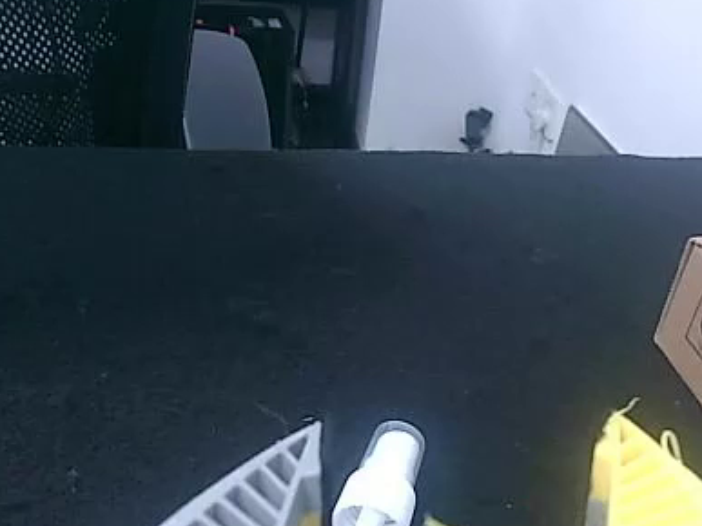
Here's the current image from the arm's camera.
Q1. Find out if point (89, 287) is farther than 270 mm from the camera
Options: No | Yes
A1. Yes

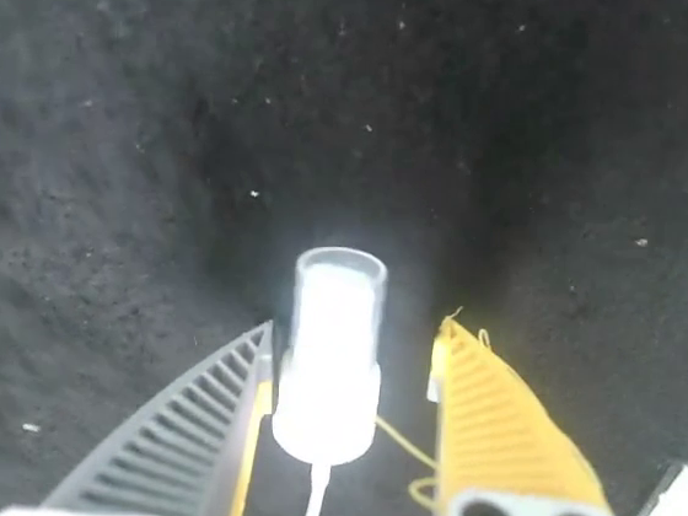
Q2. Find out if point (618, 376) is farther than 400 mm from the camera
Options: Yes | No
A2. No

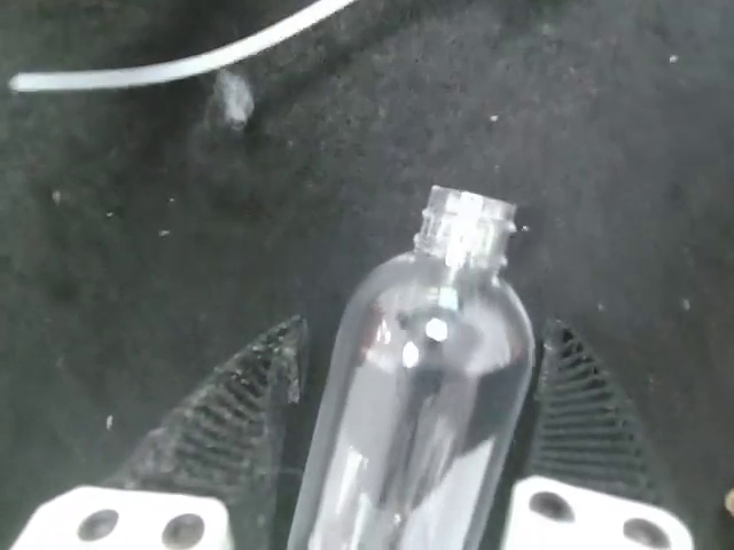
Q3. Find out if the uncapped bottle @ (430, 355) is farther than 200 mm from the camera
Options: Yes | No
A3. No

